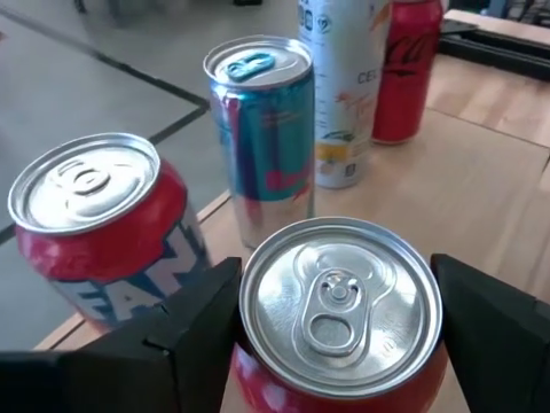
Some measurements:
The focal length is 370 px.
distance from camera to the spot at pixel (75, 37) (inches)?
114.3 inches
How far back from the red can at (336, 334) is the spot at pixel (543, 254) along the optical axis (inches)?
8.0 inches
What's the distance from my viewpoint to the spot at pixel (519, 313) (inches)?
2.6 inches
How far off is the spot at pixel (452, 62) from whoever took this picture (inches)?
21.0 inches
